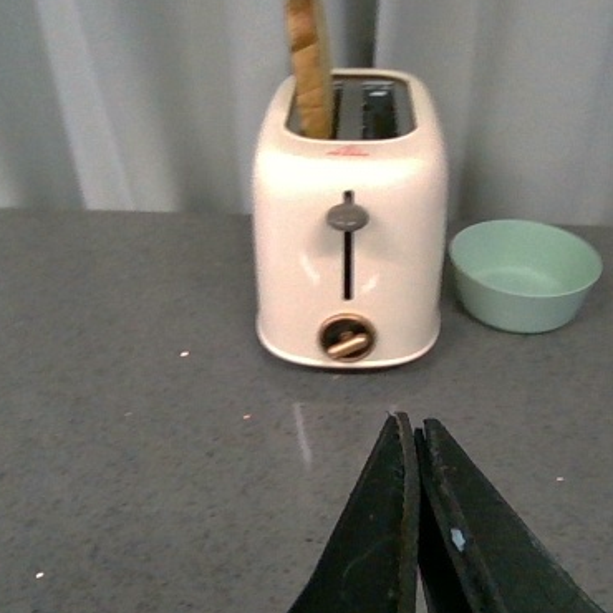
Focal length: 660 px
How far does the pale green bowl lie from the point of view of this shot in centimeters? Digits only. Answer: 59.6
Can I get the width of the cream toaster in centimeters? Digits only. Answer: 12.1
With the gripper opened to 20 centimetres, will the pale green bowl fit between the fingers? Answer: yes
